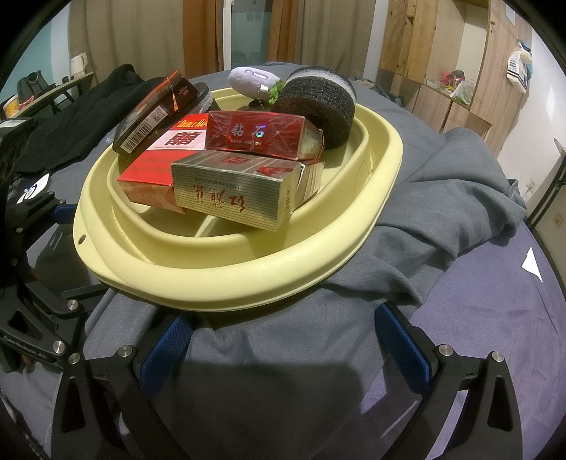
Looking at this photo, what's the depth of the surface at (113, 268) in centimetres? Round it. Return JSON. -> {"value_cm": 8}
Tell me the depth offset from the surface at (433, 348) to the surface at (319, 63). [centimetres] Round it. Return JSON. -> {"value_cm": 134}
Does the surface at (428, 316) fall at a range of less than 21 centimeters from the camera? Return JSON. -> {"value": true}
